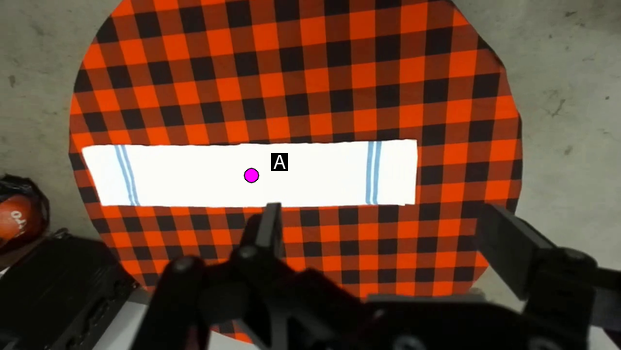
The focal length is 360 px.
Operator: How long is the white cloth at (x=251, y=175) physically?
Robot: 67.0 cm
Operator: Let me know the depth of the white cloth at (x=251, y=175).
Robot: 72.0 cm
